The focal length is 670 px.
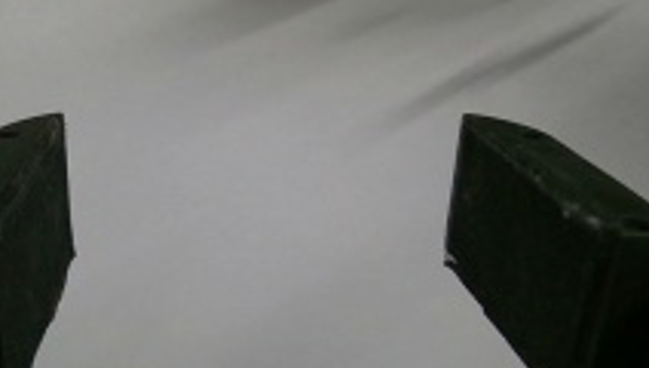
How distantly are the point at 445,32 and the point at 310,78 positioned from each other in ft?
0.285

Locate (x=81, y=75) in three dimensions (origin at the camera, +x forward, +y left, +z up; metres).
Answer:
(0.260, 0.100, 0.044)

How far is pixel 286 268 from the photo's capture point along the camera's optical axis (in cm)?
21.3

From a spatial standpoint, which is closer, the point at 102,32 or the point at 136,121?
the point at 136,121

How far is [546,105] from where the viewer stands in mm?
308

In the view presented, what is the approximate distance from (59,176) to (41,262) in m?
0.014

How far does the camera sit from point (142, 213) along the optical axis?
0.707 ft

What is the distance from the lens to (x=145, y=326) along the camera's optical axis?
0.612 ft

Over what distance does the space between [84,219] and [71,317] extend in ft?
0.125

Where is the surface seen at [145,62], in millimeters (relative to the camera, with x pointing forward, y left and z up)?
(274, 76, 51)

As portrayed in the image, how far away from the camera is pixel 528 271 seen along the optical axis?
0.094 meters

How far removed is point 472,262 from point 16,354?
6.7 cm

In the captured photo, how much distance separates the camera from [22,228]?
0.077 metres

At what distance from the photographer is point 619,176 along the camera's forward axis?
0.282 metres

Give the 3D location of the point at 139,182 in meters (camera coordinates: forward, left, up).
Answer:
(0.225, 0.065, 0.000)

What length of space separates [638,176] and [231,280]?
0.175m

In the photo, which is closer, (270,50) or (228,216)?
(228,216)

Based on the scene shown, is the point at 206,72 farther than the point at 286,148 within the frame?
Yes

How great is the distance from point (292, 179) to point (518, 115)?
11.3 centimetres

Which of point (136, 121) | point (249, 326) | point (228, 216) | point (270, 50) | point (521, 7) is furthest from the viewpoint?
point (521, 7)

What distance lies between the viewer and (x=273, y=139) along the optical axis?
10.08 inches

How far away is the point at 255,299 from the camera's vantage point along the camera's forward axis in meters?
0.202

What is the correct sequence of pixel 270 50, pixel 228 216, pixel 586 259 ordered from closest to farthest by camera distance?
1. pixel 586 259
2. pixel 228 216
3. pixel 270 50
